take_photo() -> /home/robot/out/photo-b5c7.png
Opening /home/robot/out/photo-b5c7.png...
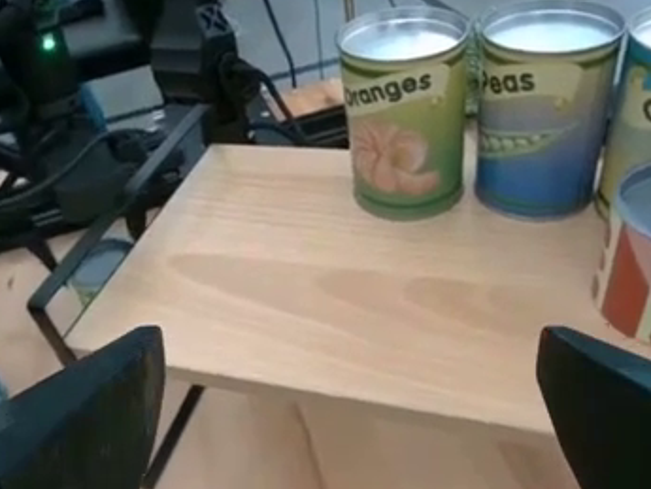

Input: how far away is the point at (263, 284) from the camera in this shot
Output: 32.8 cm.
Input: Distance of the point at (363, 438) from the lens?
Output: 41.4 cm.
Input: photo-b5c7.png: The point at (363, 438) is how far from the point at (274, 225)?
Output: 16.1 cm.
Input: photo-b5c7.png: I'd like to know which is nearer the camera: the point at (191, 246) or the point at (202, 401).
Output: The point at (191, 246).
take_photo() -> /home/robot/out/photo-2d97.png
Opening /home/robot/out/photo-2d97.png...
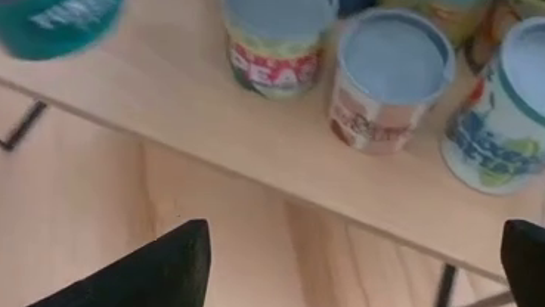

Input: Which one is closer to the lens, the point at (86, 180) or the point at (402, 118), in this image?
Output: The point at (402, 118).
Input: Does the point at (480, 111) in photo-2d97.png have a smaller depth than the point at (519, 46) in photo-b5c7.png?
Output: Yes.
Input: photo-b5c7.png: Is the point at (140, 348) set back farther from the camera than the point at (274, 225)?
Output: No.
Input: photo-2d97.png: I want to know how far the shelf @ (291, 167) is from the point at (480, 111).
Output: 10.9 cm.
